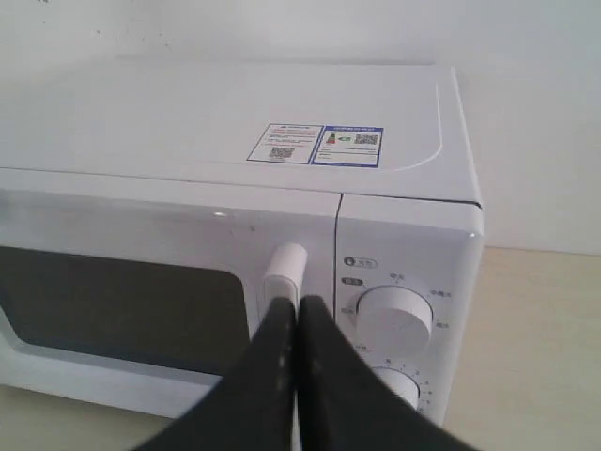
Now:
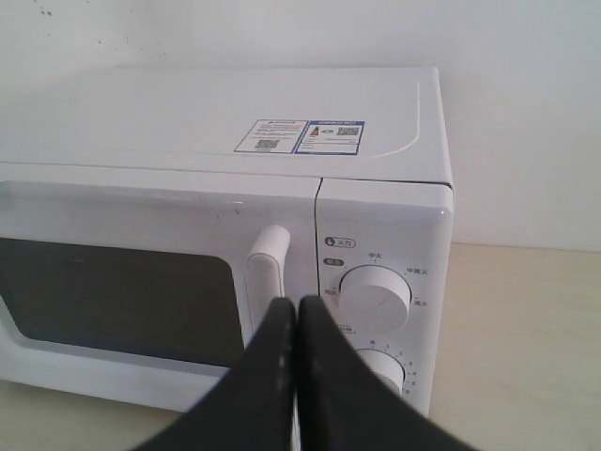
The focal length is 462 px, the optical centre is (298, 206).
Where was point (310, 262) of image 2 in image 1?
[327, 280]
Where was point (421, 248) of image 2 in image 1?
[446, 271]
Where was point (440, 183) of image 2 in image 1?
[469, 202]
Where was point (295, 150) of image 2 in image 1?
[311, 161]
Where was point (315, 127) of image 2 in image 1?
[331, 133]
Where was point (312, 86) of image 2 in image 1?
[323, 86]
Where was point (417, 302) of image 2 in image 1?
[438, 324]
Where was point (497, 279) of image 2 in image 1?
[504, 284]
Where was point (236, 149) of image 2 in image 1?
[248, 158]
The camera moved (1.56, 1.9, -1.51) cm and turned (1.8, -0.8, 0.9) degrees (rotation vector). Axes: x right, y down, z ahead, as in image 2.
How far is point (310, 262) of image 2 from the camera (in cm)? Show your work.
Match in image 1: (327, 280)
Lens distortion: small
Without the rotation = (327, 280) rotated by (-1.8, 0.8, -0.9) degrees = (335, 295)
Shift in y = 295 - 262 = 33 px
Pixels from centre = 295 - 206 = 89 px
Depth = (focal length × move down - pixels from centre × move ahead) / shift = (462 × 1.9 - 89 × (-1.51)) / 33 = (877.8 - (-134.39)) / 33 = 1012.19 / 33 = 30.7 cm
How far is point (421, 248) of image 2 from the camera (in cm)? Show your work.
Match in image 1: (446, 271)
Lens distortion: small
Without the rotation = (446, 271) rotated by (-1.8, 0.8, -0.9) degrees = (455, 284)
Shift in y = 284 - 248 = 36 px
Pixels from centre = 284 - 206 = 78 px
Depth = (focal length × move down - pixels from centre × move ahead) / shift = (462 × 1.9 - 78 × (-1.51)) / 36 = (877.8 - (-117.78)) / 36 = 995.58 / 36 = 27.7 cm
